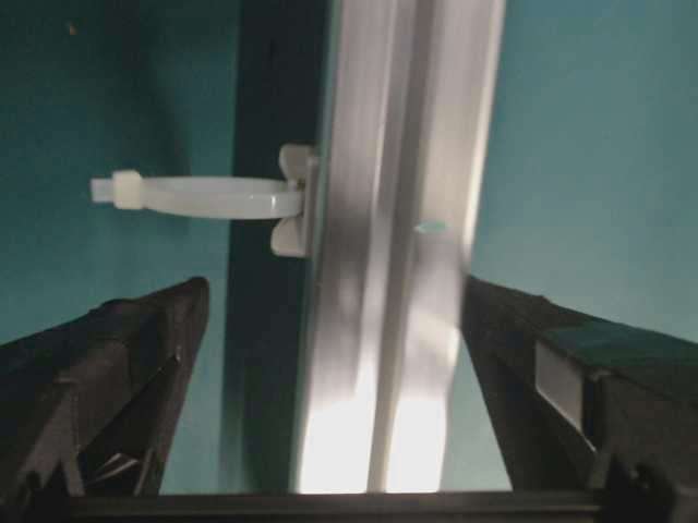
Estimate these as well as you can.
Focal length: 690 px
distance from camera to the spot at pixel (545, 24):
0.178 metres
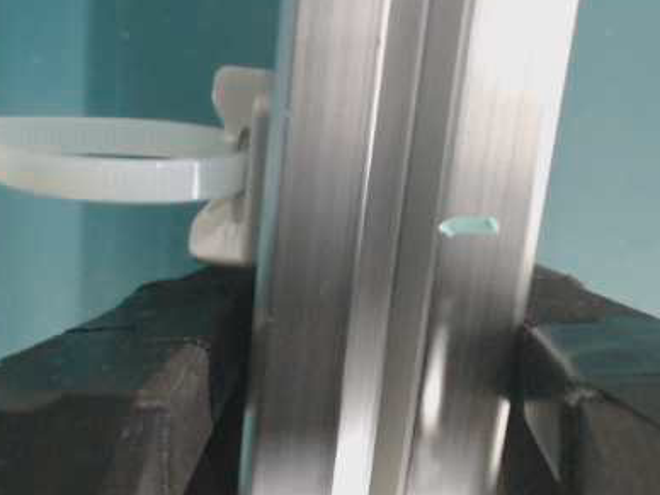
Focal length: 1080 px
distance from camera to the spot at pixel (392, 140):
0.113 metres
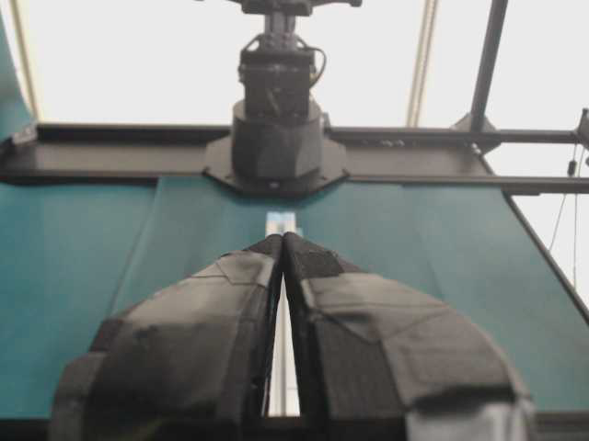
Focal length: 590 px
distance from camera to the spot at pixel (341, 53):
1.544 metres
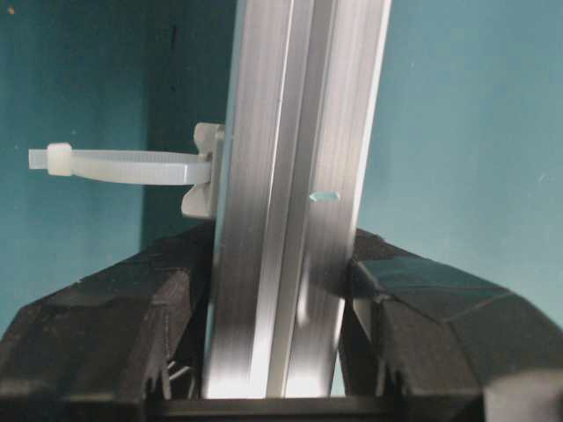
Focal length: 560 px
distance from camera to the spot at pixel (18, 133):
0.177 metres
